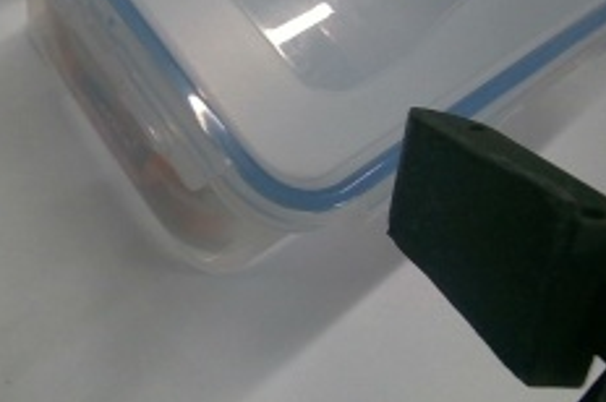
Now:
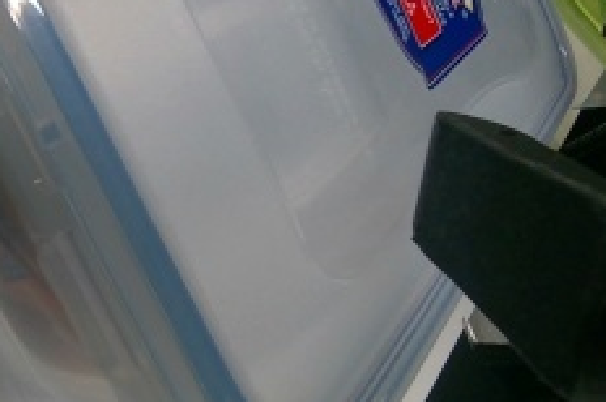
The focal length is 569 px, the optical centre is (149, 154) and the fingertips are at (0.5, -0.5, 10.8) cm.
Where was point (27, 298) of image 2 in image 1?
[152, 177]
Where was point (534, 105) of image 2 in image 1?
out of view
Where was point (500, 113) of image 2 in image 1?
out of view
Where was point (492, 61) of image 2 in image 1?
out of view
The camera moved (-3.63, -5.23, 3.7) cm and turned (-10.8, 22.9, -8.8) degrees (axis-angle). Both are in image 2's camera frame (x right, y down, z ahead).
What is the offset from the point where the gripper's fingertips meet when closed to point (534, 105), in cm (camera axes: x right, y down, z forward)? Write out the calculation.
Same point in image 1: out of view, so can't triangulate
Depth by eye ~ 15.5 cm
Right of the camera = (x - centre x) * depth / focal length = (534 - 149) * 15.5 / 569 = 10.5 cm
Down from the camera = (y - centre y) * depth / focal length = (105 - 154) * 15.5 / 569 = -1.3 cm
From the fingertips = (right, down, depth) - fingertips = (10.5, -1.3, 15.5) - (0.5, -0.5, 10.8) = (10.0, -0.8, 4.7) cm
Between the fingers? no
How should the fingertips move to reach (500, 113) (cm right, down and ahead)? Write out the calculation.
Same point in image 1: out of view, so can't triangulate
Depth by eye ~ 13.5 cm
Right of the camera = (x - centre x) * depth / focal length = (500 - 149) * 13.5 / 569 = 8.3 cm
Down from the camera = (y - centre y) * depth / focal length = (113 - 154) * 13.5 / 569 = -1.0 cm
From the fingertips = (right, down, depth) - fingertips = (8.3, -1.0, 13.5) - (0.5, -0.5, 10.8) = (7.8, -0.5, 2.7) cm
Between the fingers? no
